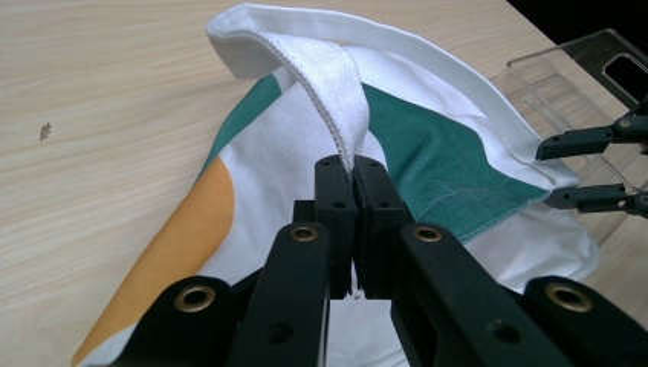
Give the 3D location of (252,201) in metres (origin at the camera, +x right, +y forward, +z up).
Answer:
(-0.048, 0.222, -0.012)

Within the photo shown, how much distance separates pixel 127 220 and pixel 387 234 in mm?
204

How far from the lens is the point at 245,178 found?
227mm

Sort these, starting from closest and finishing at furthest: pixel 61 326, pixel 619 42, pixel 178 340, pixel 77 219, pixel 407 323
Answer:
pixel 178 340 < pixel 407 323 < pixel 61 326 < pixel 77 219 < pixel 619 42

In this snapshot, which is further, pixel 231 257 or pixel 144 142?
pixel 144 142

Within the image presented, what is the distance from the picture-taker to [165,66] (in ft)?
0.979

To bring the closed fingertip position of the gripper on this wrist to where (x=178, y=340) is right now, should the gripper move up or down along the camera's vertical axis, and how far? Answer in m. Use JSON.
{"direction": "down", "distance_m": 0.017}

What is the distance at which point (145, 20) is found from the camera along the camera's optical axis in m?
0.320

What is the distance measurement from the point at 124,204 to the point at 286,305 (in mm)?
217

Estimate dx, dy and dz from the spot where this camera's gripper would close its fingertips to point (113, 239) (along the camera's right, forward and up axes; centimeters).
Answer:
(-14.6, 10.1, -2.9)

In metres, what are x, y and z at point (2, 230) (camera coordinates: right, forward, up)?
(-0.196, 0.200, -0.028)

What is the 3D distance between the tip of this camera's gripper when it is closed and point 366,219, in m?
0.029

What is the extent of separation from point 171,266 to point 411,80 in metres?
0.234

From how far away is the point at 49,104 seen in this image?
0.249 metres

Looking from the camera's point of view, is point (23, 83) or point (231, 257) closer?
point (231, 257)

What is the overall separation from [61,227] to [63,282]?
1.43 inches

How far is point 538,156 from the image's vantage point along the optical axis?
0.763ft

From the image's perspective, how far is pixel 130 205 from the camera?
228mm

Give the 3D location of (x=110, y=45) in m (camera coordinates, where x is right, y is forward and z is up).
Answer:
(-0.190, 0.293, 0.124)

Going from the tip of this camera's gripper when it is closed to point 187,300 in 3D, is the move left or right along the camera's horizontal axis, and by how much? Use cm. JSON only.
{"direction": "left", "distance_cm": 3.5}

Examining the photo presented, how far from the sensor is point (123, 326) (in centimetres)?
17.6

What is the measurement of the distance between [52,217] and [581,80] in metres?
0.649

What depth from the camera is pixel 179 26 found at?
32.8 centimetres

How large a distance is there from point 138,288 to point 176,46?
0.758ft

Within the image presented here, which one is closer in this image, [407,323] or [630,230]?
[407,323]

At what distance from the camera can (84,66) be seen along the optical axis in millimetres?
275

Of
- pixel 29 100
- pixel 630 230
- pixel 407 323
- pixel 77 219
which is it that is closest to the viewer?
pixel 407 323
